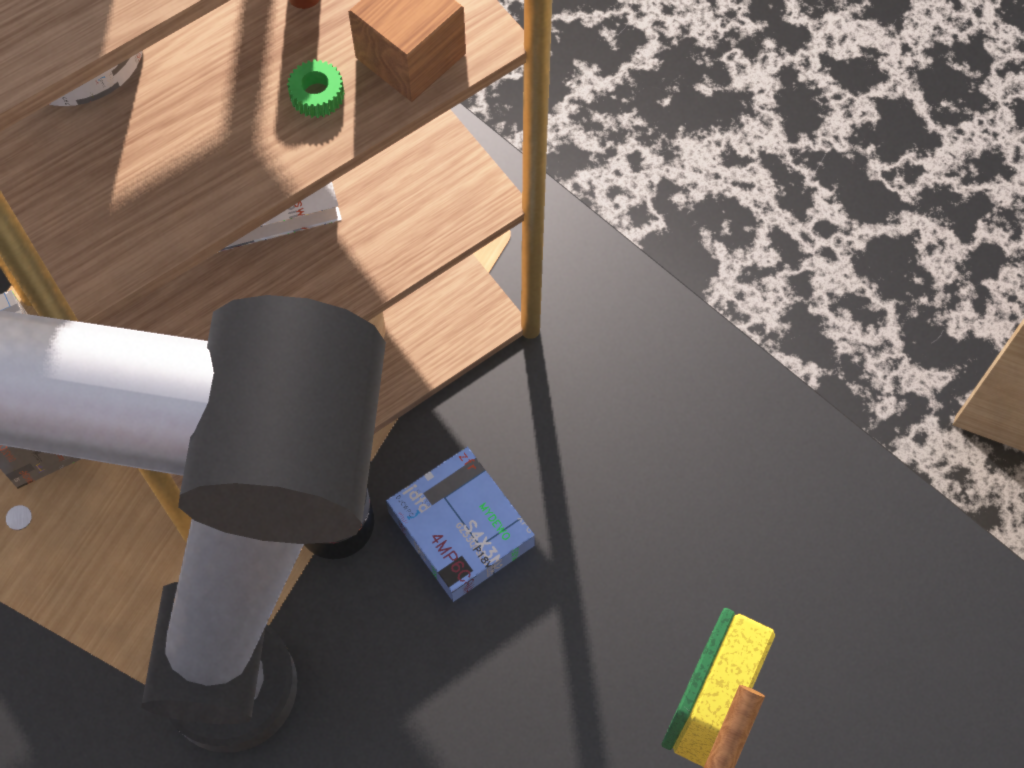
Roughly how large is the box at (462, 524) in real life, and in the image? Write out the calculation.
Real size ~ 9.2 cm
Opposite edges: (426, 474), (496, 571)
Apparent size = sqrt((496 - 426)**2 + (571 - 474)**2) = 120 px
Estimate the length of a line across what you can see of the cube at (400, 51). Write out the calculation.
Real size ~ 6.4 cm
Opposite edges: (354, 51), (465, 51)
Apparent size = 465 - 354 = 111 px
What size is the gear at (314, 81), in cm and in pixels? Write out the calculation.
Real size ~ 3.2 cm
Opposite edges: (311, 62), (320, 115)
Apparent size = sqrt((320 - 311)**2 + (115 - 62)**2) = 54 px
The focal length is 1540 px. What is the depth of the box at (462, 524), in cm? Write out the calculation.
Depth = focal length * real size / apparent size = 1540 * 9.2 / 120 = 118.1 cm
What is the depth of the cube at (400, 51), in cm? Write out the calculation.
Depth = focal length * real size / apparent size = 1540 * 6.4 / 111 = 88.8 cm
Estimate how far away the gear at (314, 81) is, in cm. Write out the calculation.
Depth = focal length * real size / apparent size = 1540 * 3.2 / 54 = 91.3 cm
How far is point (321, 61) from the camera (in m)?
0.881
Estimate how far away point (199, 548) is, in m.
0.752
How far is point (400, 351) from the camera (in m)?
1.238
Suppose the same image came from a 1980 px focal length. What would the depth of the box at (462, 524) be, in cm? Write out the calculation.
Depth = focal length * real size / apparent size = 1980 * 9.2 / 120 = 151.8 cm
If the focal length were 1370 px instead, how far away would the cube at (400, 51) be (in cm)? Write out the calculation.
Depth = focal length * real size / apparent size = 1370 * 6.4 / 111 = 79.0 cm
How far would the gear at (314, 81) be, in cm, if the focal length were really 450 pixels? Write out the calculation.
Depth = focal length * real size / apparent size = 450 * 3.2 / 54 = 26.7 cm
